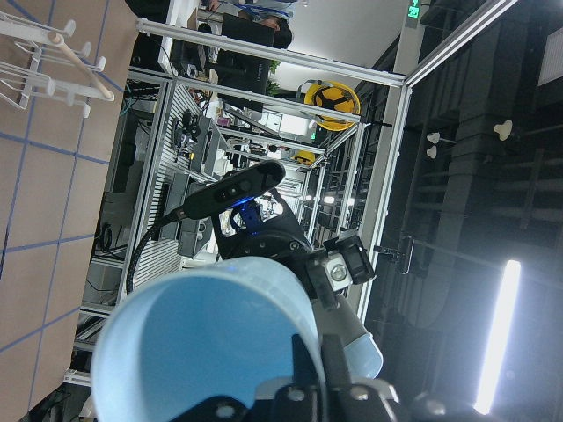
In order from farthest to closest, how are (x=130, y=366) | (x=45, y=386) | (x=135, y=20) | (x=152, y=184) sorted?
(x=152, y=184) → (x=135, y=20) → (x=45, y=386) → (x=130, y=366)

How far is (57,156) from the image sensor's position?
1011 millimetres

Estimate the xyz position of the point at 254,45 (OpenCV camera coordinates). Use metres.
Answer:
(-0.097, -0.555, 1.352)

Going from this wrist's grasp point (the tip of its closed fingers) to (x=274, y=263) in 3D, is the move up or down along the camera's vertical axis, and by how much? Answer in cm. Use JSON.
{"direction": "up", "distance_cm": 3.2}

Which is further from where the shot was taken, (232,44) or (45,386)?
(232,44)

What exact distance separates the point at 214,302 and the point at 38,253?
0.995 m

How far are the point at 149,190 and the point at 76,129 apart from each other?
876mm

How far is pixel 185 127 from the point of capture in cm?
223.4

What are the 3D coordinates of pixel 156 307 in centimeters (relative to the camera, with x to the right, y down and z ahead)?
(-5.6, 4.2, 17.9)

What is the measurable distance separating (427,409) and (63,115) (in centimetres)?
110.5

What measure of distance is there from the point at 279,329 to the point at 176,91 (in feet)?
6.586

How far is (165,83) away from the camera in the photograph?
1975 mm

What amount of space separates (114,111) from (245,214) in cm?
116.0

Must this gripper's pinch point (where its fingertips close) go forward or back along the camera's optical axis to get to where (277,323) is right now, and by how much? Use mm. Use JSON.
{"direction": "forward", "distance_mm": 42}

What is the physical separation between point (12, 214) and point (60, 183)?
192mm

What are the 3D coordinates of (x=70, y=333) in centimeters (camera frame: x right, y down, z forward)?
(-68.2, 38.8, 130.3)

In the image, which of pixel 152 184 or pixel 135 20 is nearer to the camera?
pixel 135 20

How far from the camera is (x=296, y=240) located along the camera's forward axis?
0.936ft

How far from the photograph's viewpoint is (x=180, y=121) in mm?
2201

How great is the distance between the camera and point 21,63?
0.803 metres

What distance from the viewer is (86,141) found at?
3.775ft

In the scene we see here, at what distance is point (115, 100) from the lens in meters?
1.294

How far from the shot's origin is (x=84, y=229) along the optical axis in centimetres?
125.5

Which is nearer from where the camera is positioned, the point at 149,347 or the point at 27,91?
the point at 149,347

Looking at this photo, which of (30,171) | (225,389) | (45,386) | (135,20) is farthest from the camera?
(135,20)

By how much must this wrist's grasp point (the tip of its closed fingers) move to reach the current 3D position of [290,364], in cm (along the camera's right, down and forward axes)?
(-0.9, 1.8, 4.2)

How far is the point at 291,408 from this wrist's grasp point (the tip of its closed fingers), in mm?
54
